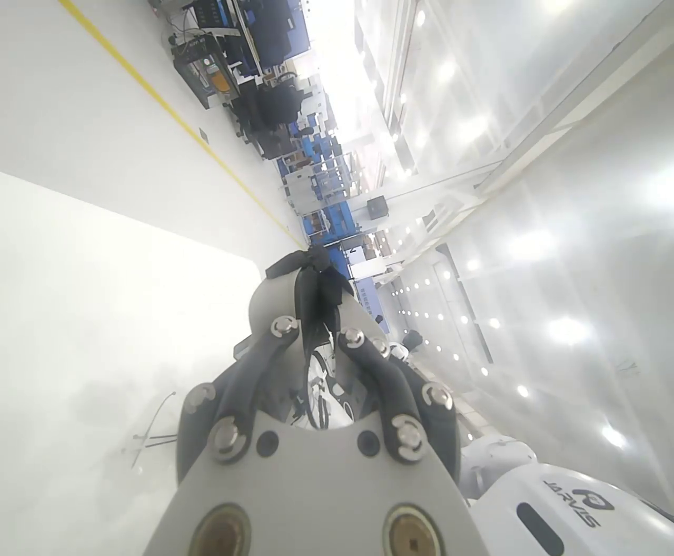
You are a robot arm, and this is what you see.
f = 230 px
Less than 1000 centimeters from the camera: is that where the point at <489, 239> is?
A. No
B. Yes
B. Yes
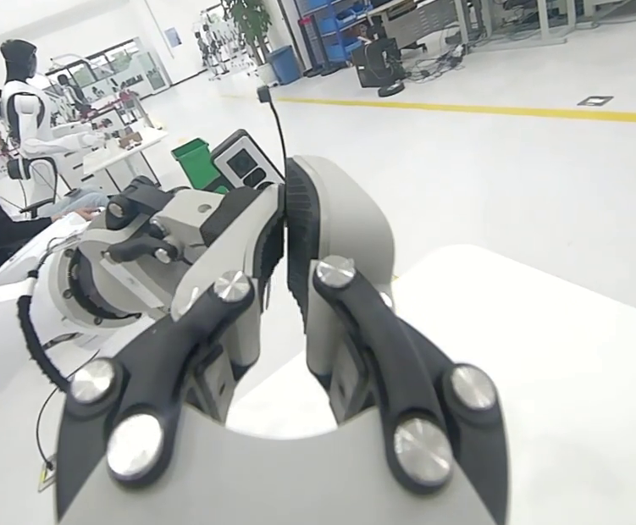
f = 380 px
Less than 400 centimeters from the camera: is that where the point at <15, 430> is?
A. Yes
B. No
A. Yes
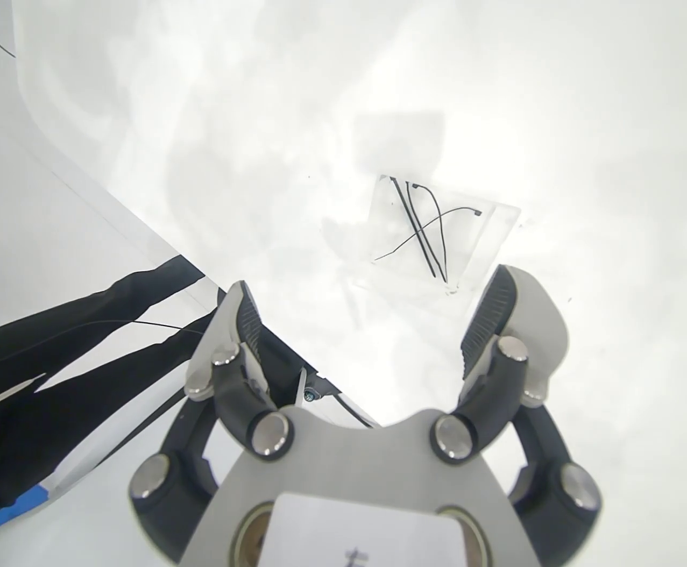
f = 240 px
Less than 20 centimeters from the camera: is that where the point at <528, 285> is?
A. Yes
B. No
A. Yes
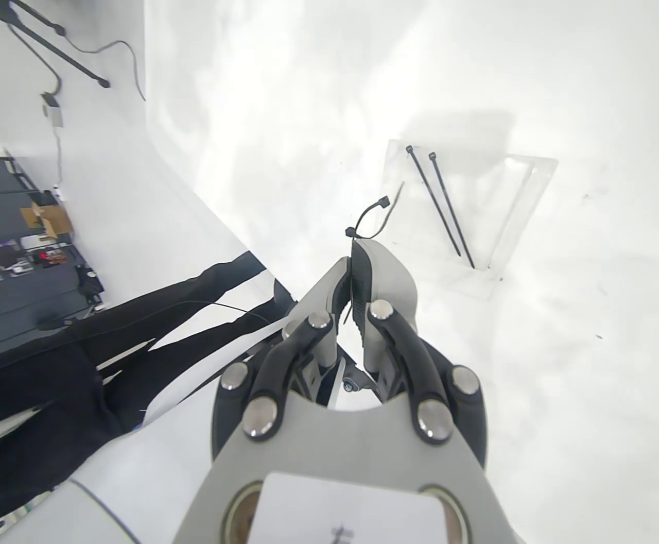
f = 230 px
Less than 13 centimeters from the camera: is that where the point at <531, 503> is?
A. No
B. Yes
A. No
